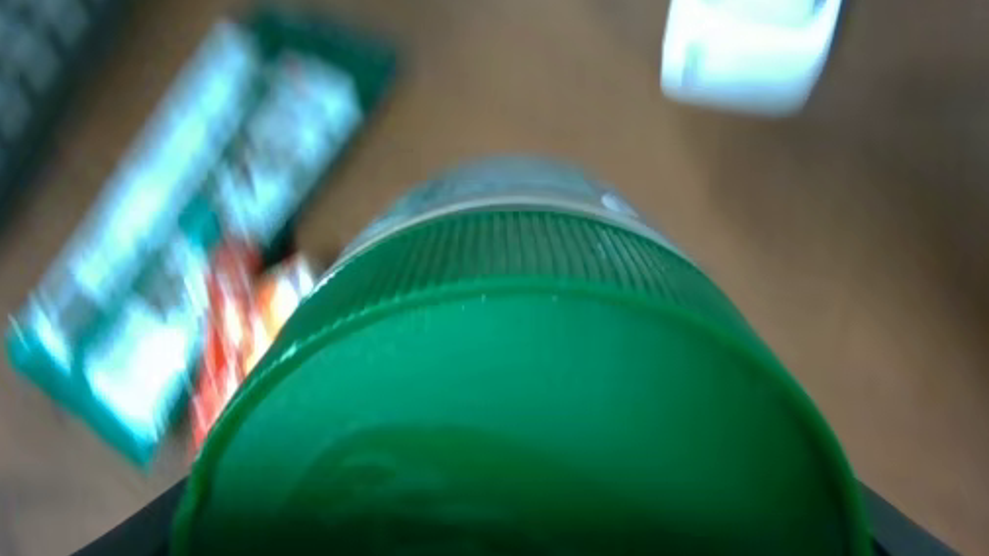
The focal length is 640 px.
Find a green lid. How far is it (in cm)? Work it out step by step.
Pixel: (518, 429)
Edges: (230, 406), (811, 406)
Apparent span = 811 − 230 = 581 px
True span ≈ 5.6 cm
Depth = focal length × true span / apparent span = 640 × 5.6 / 581 = 6.2 cm
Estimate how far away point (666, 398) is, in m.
0.061
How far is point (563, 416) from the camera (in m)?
0.061
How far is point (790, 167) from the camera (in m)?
0.398
